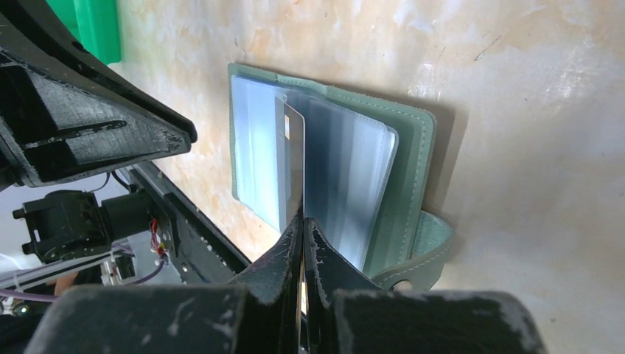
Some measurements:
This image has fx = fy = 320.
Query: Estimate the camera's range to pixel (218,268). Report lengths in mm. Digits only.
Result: 349
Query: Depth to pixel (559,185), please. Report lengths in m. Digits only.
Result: 0.096
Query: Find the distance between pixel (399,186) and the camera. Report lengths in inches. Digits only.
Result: 5.2
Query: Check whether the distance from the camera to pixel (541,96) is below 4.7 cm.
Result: no
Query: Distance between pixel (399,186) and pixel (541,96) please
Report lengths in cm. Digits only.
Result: 5.7
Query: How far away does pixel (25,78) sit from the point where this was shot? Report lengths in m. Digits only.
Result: 0.152
